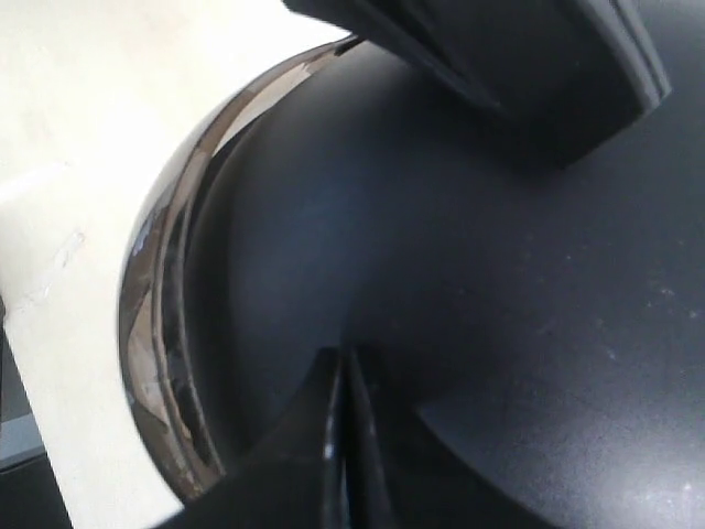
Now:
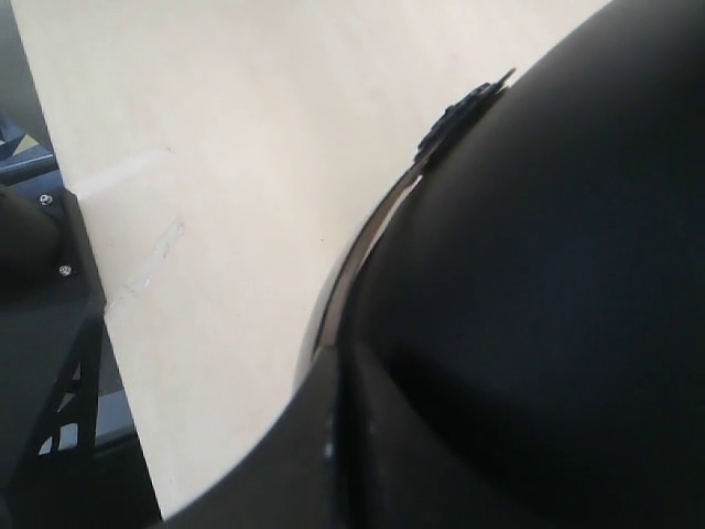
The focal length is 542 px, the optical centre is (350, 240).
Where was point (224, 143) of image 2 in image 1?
[122, 158]
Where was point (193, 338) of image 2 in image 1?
[95, 342]
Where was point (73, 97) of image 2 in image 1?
out of view
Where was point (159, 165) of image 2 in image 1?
[57, 180]
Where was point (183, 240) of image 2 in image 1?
[83, 250]
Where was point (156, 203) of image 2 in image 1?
[56, 215]
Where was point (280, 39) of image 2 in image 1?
[176, 61]
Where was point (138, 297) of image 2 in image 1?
[38, 305]
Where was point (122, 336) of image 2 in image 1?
[23, 344]
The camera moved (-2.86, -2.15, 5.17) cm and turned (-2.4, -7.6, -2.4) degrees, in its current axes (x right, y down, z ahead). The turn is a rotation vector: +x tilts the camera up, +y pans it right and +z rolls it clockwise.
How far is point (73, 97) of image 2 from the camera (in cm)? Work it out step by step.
Match in image 1: out of view, so can't triangulate
Depth by eye ~ 51.9 cm
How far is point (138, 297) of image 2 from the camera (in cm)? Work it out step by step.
Match in image 1: (38, 305)
Lens distortion: small
Corrected for the turn = (38, 305) rotated by (2.4, 7.6, 2.4) degrees = (127, 268)
Disparity in y = 268 - 297 = -29 px
Pixels from centre = 268 - 240 = 28 px
Depth = (focal length * move down - pixels from centre * move ahead) / disparity = (542 * (-2.15) - 28 * 5.17) / (-29) = (-1165.3 - 144.76) / (-29) = -1310.06 / (-29) = 45.2 cm
